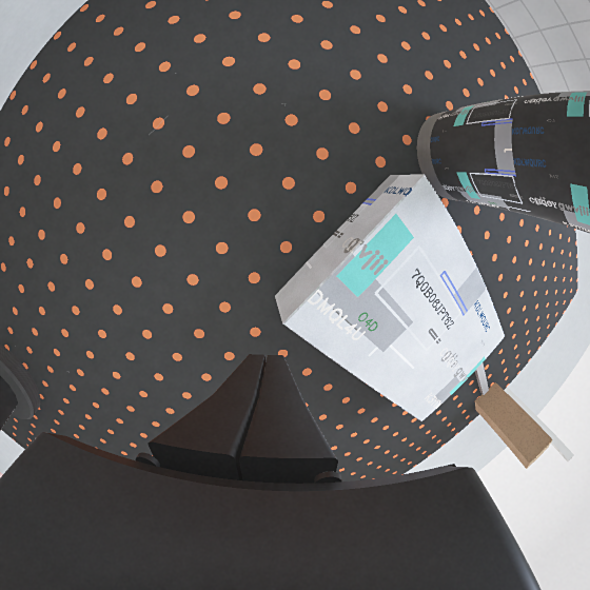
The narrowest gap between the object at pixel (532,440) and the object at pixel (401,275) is 14 cm.
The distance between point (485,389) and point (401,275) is 27 cm.
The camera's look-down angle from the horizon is 65°.
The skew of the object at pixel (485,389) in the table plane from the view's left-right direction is 51°.
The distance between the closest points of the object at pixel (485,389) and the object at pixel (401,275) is 6 cm.
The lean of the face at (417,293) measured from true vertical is 90°.
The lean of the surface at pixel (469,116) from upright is 1°.
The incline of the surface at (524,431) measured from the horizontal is 90°.
